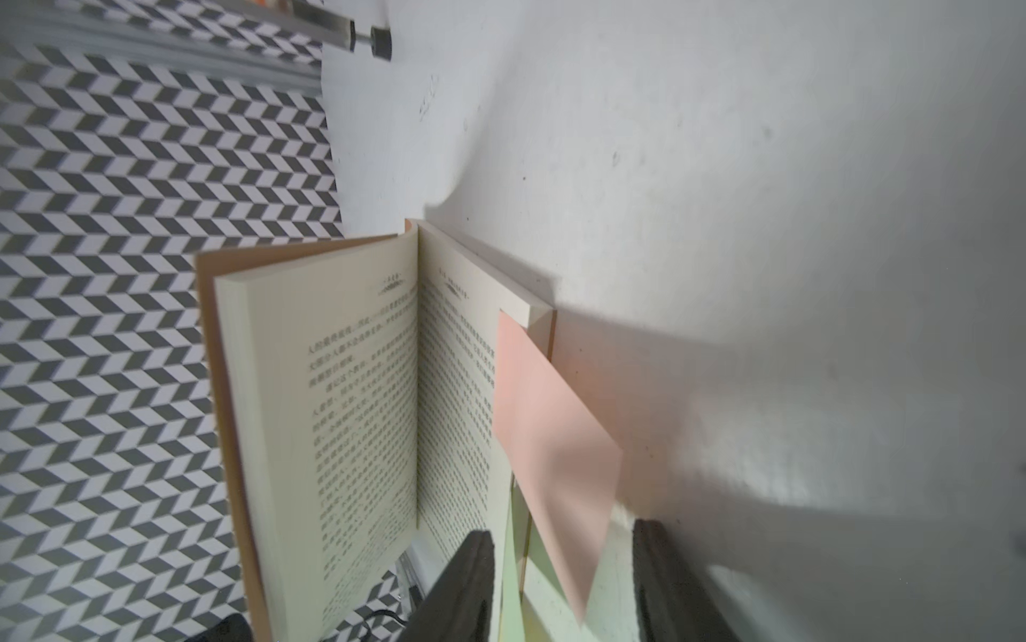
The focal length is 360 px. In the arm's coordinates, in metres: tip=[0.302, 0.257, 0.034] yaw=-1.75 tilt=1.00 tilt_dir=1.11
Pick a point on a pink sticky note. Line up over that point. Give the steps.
Pink sticky note: at (549, 439)
Going straight down, the gripper lands at: (527, 534)
Error right in the image ~ -0.011 m (measured parallel to the ground, though from here the point appears right of the landing spot)
Error up in the image ~ 0.016 m
Image right, in the arm's axes = (cos(yaw), sin(yaw)) = (cos(-1.75), sin(-1.75)) = (-0.178, -0.984)
Image up, in the arm's axes = (-sin(yaw), cos(yaw)) = (0.984, -0.178)
Move = error right * image right + error up * image up = -0.011 * (-0.178, -0.984) + 0.016 * (0.984, -0.178) = (0.018, 0.008) m
Goal = tip + move = (0.302, 0.257) + (0.018, 0.008) = (0.320, 0.265) m
Length of the move = sqrt(0.018**2 + 0.008**2) = 0.01970 m
Lined up already (within 0.02 m)? 0.01970 < 0.02, so yes
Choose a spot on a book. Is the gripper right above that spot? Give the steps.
Book: at (356, 389)
Going straight down, the gripper lands at: (527, 534)
Error right in the image ~ -0.097 m
Error up in the image ~ 0.011 m
Image right, in the arm's axes = (cos(yaw), sin(yaw)) = (cos(-1.75), sin(-1.75)) = (-0.178, -0.984)
Image up, in the arm's axes = (-sin(yaw), cos(yaw)) = (0.984, -0.178)
Move = error right * image right + error up * image up = -0.097 * (-0.178, -0.984) + 0.011 * (0.984, -0.178) = (0.028, 0.093) m
Goal = tip + move = (0.302, 0.257) + (0.028, 0.093) = (0.330, 0.350) m
Length of the move = sqrt(0.028**2 + 0.093**2) = 0.097 m
Lined up (within 0.02 m)? 0.097 >= 0.02, so no
